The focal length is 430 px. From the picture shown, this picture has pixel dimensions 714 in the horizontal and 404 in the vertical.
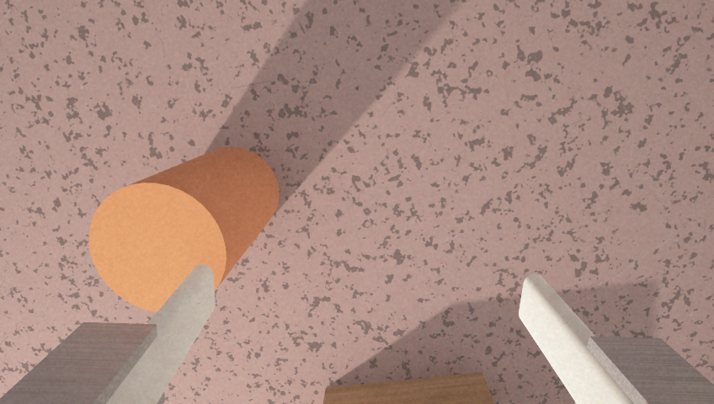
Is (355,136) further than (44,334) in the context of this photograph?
No

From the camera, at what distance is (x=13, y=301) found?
0.241m

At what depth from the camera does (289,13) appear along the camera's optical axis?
19.5 cm

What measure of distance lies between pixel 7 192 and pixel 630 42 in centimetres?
31.6

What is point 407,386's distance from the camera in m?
0.238

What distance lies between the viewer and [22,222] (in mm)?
228

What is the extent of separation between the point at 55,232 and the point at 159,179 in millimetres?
134

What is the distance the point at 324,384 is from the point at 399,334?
2.14 inches

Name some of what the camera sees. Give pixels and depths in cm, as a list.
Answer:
- cylinder (182, 224): 13.8 cm

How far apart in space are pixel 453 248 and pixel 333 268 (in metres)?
0.064

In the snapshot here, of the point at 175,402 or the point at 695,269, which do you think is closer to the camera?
the point at 695,269

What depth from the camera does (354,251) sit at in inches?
8.85

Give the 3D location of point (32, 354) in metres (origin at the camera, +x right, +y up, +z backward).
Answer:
(-0.191, -0.090, -0.250)

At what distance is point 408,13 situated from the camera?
19.3 centimetres

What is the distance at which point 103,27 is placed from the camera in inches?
7.87

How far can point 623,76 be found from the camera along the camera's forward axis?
19.6 centimetres

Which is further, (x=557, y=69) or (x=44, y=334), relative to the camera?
(x=44, y=334)

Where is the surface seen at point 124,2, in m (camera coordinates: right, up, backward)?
(-0.107, 0.092, -0.197)
